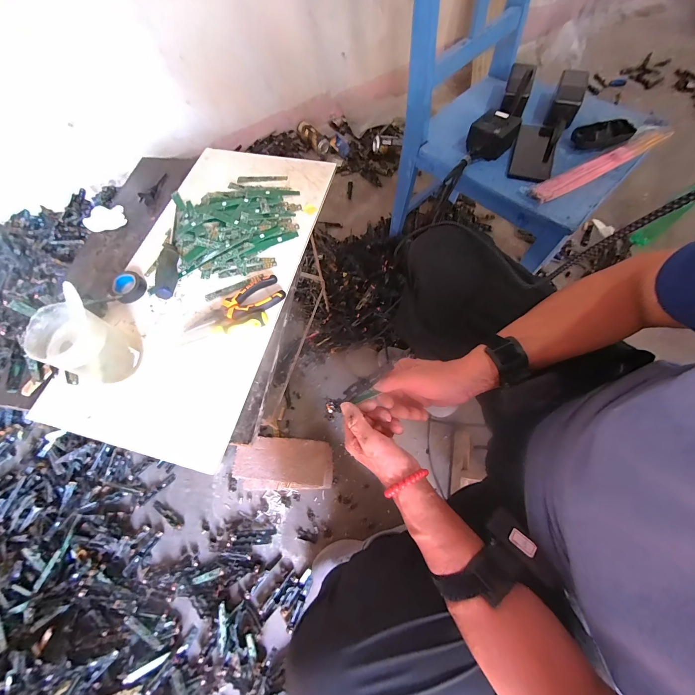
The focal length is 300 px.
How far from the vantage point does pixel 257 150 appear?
117.8 cm

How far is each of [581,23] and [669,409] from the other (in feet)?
5.088

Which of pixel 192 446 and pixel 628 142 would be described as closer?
pixel 192 446

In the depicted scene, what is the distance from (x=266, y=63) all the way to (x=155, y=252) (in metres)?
0.944

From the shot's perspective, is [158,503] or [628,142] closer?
[628,142]

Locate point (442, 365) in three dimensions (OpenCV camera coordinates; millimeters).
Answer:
(115, 21, 361)

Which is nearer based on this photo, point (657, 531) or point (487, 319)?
point (657, 531)

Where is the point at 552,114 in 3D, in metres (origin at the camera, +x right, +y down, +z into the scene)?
(0.390, -0.444, 0.567)

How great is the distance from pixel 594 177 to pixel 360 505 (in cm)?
83.1

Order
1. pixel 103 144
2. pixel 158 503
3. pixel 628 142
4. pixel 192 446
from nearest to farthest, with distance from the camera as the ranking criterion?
pixel 192 446, pixel 628 142, pixel 158 503, pixel 103 144

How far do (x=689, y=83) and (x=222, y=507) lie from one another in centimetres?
197.4

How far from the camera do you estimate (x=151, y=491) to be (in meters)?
0.771

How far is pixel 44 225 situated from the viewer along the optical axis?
1.042m

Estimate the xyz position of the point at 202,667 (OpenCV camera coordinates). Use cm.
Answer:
(-30.3, 66.8, 61.9)

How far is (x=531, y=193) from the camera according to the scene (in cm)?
53.1

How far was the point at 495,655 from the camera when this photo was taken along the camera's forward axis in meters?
0.251

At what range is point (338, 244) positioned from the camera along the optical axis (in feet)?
3.409

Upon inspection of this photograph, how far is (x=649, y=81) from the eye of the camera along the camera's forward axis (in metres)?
1.035

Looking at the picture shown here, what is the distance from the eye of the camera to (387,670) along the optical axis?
0.849 feet

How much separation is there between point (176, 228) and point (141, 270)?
0.094 metres

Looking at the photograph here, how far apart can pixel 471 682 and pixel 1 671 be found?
865mm

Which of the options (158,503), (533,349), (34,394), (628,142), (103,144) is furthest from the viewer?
(103,144)

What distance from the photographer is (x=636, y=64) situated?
1041 millimetres
